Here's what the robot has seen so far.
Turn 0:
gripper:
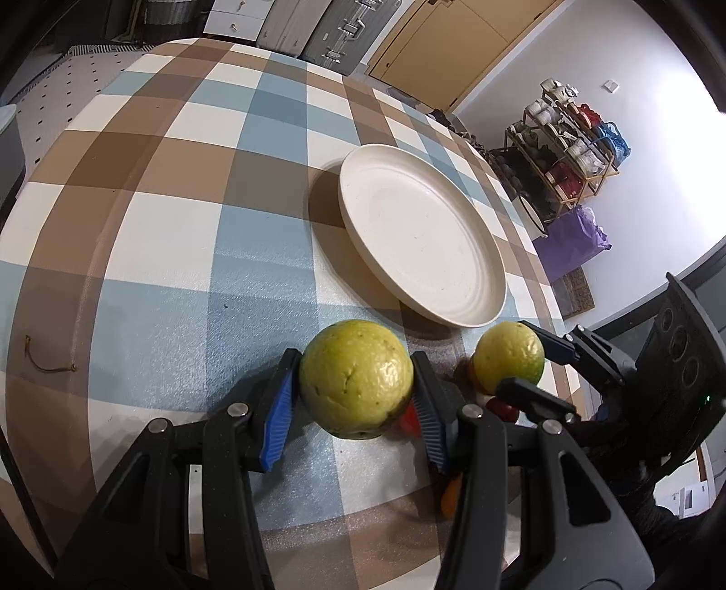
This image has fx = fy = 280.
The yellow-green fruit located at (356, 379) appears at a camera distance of 9.7 centimeters.
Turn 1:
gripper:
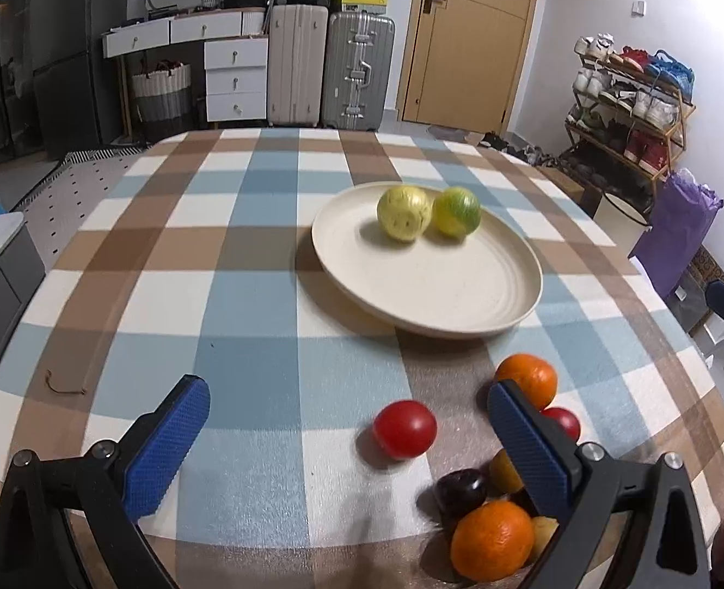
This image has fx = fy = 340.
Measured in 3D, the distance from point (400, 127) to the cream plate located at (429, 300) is 257.0 centimeters.
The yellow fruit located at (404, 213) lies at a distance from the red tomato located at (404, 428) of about 19.8 centimeters.
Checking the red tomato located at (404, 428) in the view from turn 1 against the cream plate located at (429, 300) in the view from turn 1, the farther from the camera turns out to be the cream plate.
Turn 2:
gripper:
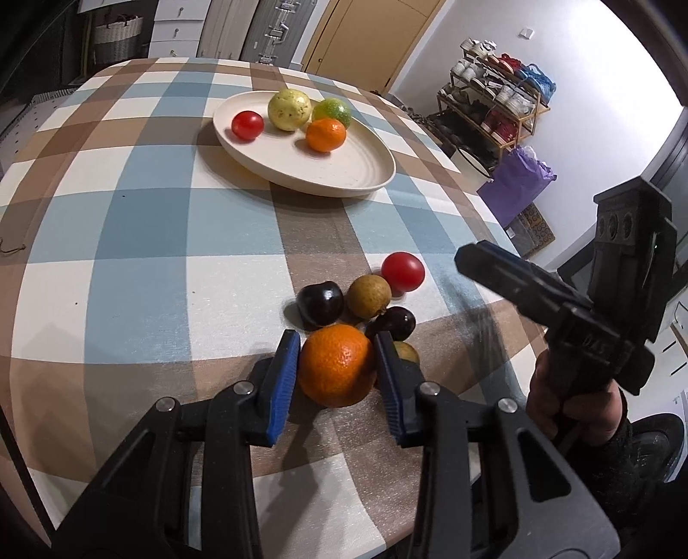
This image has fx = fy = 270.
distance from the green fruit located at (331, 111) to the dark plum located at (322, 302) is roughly 25.8 centimeters
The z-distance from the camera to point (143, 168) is 18.5 centimeters.
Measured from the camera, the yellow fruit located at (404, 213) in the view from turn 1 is 30.2 centimeters away.
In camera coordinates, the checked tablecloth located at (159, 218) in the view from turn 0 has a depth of 15.5 centimeters.
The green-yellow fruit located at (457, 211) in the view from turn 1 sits 32.4 centimeters from the camera.
